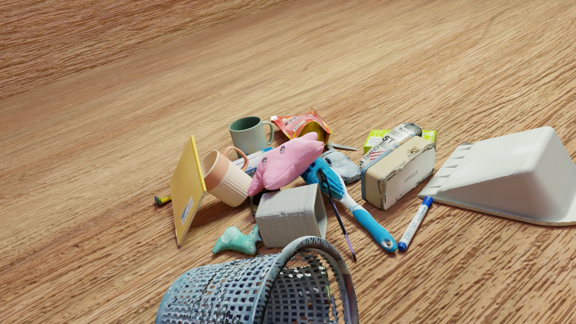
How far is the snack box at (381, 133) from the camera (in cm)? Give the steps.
Endpoints: (364, 143), (436, 131)
Real size ≈ 17.4 cm
Size in pixels = √((436 - 364)² + (143 - 131)²) = 73 px
Focal length ≈ 410 px
Distance from the camera = focal length × real size / size in pixels = 410 × 17.4 / 73 = 97.7 cm
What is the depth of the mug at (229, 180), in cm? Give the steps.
Endpoints: (232, 146), (232, 207)
Real size ≈ 13.2 cm
Size in pixels = 207 - 146 = 61 px
Distance from the camera = focal length × real size / size in pixels = 410 × 13.2 / 61 = 88.7 cm
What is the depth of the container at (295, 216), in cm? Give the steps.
Endpoints: (256, 222), (325, 208)
Real size ≈ 13.2 cm
Size in pixels = √((325 - 256)² + (222 - 208)²) = 70 px
Distance from the camera = focal length × real size / size in pixels = 410 × 13.2 / 70 = 77.3 cm
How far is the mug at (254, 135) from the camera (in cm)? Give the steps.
Endpoints: (229, 130), (274, 130)
Real size ≈ 11.4 cm
Size in pixels = 274 - 229 = 45 px
Distance from the camera = focal length × real size / size in pixels = 410 × 11.4 / 45 = 103.9 cm
